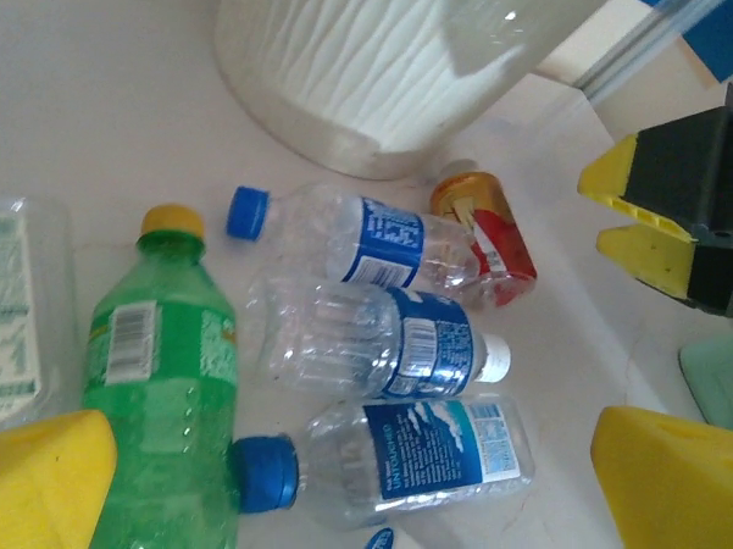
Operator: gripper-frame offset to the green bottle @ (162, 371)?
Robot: 6.9 cm left, 4.3 cm down and 7.1 cm forward
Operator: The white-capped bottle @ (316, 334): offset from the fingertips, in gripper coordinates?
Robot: 1.5 cm left, 5.9 cm down and 11.7 cm forward
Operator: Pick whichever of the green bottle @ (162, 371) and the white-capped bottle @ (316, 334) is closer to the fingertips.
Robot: The green bottle
